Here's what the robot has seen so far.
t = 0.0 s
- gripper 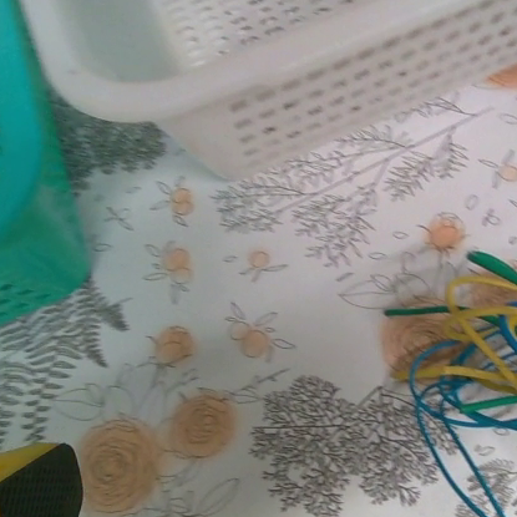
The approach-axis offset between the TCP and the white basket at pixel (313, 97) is 5.5 inches.
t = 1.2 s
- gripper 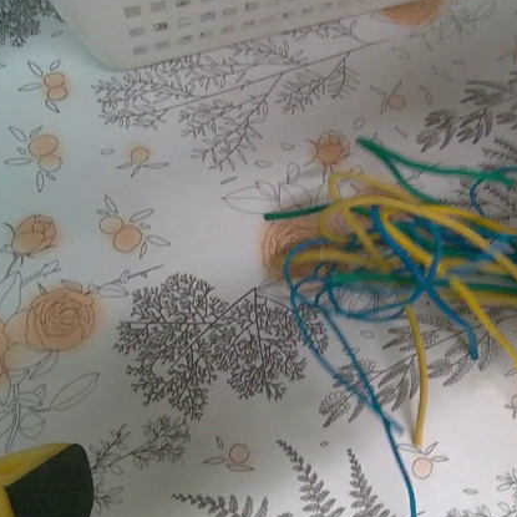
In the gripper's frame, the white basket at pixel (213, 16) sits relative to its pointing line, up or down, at 3.4 inches up.
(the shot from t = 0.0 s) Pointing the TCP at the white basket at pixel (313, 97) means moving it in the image up.
